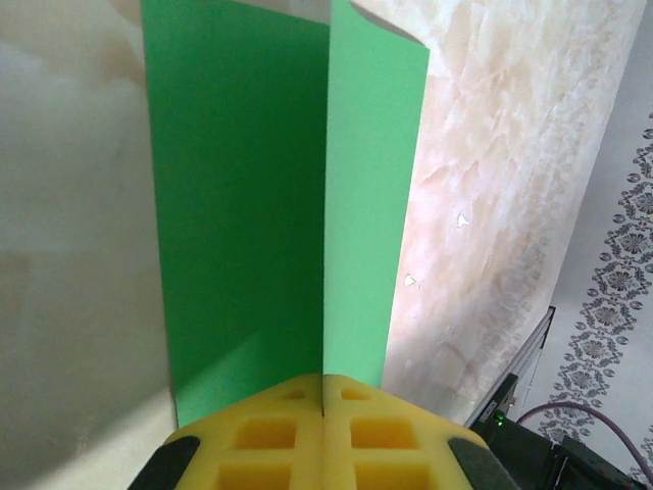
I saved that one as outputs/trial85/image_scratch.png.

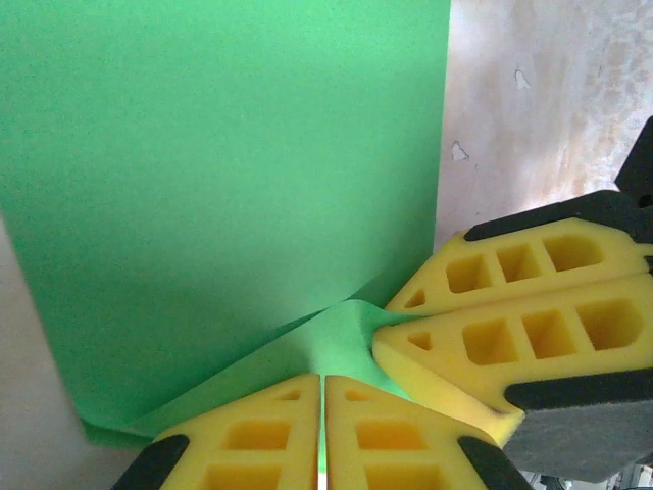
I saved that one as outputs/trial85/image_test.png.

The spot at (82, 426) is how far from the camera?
6.1 cm.
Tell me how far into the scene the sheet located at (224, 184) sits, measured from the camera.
7.0 cm.
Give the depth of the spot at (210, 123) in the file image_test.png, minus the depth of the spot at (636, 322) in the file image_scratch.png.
-52.0 cm.
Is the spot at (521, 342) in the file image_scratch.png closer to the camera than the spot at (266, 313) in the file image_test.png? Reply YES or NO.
NO.
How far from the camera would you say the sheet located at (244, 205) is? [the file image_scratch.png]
9.2 cm.
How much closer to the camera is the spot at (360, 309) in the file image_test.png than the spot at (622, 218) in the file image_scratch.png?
46.9 cm.
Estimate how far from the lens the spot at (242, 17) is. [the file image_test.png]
6.7 cm.
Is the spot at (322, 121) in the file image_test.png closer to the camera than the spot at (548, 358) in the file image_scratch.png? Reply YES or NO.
YES.
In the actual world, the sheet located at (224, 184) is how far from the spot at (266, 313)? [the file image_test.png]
2.8 cm.
